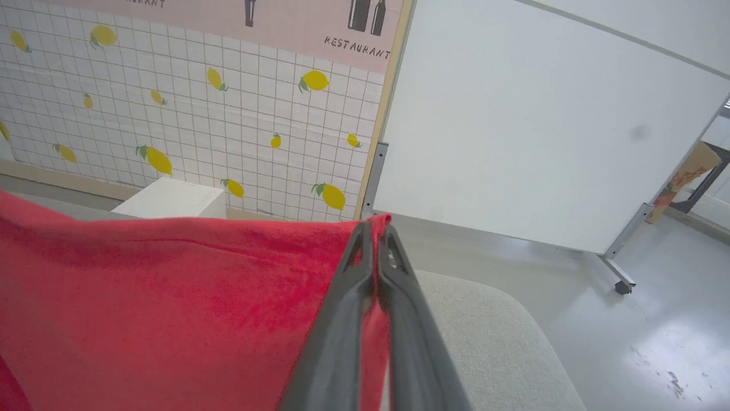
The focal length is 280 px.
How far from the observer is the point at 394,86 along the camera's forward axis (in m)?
0.949

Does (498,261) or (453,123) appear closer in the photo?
(453,123)

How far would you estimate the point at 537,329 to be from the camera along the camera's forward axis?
464mm

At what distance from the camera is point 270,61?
2.497ft

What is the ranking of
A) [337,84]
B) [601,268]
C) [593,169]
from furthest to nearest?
1. [601,268]
2. [593,169]
3. [337,84]

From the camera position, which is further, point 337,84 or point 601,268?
point 601,268

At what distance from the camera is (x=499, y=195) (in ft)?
3.758

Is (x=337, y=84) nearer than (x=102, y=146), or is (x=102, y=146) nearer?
(x=337, y=84)

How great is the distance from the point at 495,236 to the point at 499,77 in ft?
2.462

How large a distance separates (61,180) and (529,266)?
75.04 inches

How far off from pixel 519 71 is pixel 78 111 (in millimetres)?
1424

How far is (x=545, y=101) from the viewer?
95.2 cm

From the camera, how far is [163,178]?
3.152 feet

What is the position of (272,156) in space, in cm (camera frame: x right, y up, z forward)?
(-29.5, 15.1, 90.3)

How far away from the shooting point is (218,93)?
808 mm

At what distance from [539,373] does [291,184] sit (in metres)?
0.815

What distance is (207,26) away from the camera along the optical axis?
2.368 ft

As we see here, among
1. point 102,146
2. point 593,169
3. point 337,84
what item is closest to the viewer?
point 337,84

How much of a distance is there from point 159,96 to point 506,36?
3.524 feet

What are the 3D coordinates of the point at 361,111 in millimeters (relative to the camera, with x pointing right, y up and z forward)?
(-9, 270, 818)

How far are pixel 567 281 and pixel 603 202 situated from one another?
0.362 meters

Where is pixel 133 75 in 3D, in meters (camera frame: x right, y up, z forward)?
(-0.671, 0.374, 0.788)

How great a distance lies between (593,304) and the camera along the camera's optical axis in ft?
3.590
